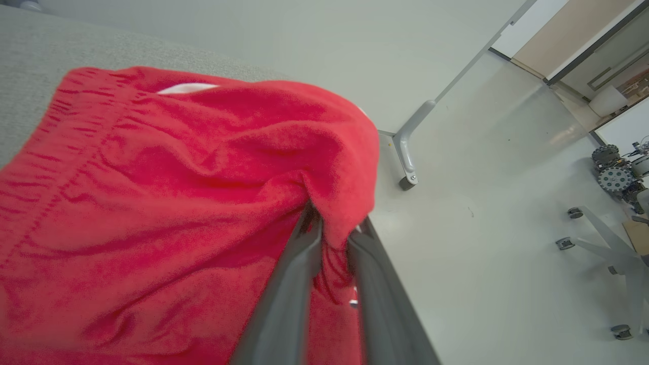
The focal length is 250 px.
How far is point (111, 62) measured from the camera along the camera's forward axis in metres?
0.206

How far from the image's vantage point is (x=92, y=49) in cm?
20.5

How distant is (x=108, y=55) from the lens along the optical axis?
209mm
